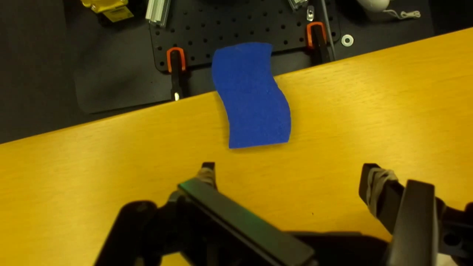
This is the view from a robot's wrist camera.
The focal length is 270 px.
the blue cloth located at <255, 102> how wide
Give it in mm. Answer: Roughly 61 millimetres.
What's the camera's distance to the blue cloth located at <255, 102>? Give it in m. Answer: It's 0.284 metres away.
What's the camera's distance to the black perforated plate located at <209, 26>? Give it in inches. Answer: Its depth is about 17.6 inches.
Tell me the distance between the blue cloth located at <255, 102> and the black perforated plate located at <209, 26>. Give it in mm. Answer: I get 228 millimetres.
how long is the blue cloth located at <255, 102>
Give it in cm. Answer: Somewhere around 11.4 centimetres.
